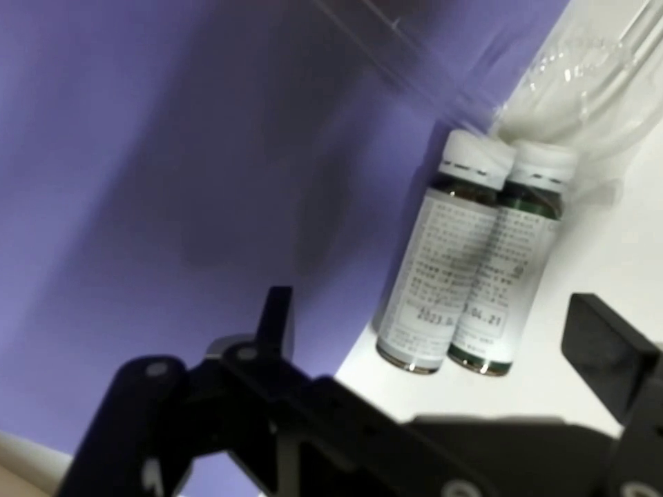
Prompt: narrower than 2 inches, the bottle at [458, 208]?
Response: Yes.

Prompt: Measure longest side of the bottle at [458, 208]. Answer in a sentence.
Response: That's around 3.3 inches.

